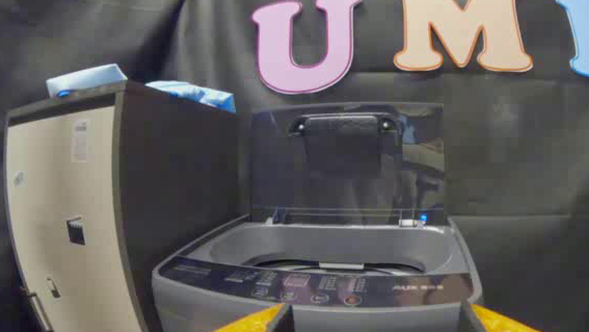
Q: Locate a tall cabinet with one point.
A: (112, 226)
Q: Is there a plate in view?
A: No
